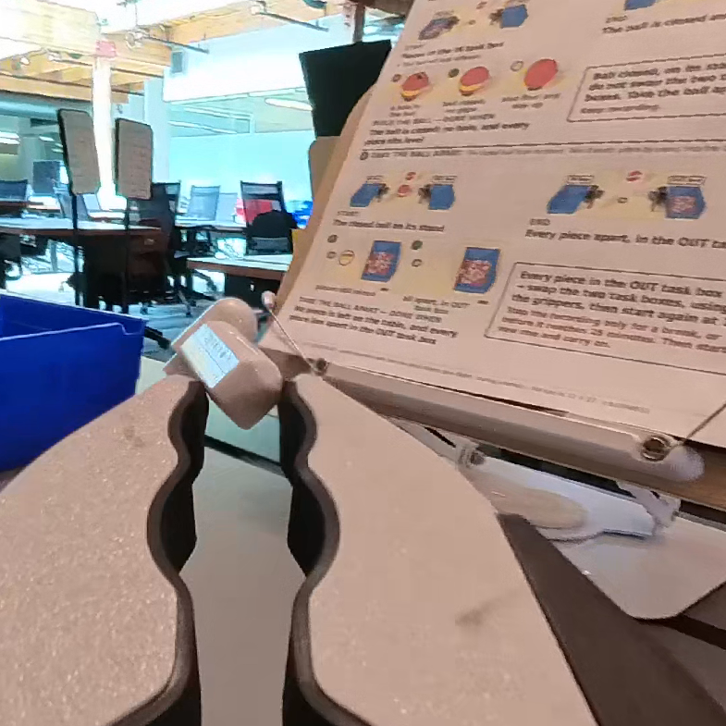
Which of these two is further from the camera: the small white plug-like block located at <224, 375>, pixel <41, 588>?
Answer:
the small white plug-like block located at <224, 375>
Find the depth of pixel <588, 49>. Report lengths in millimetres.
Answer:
467 millimetres
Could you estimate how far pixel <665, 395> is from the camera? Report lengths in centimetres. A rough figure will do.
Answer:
36 centimetres
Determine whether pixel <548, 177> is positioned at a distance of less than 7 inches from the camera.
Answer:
no
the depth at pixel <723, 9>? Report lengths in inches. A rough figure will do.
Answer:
17 inches
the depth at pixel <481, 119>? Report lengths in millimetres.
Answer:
483 millimetres
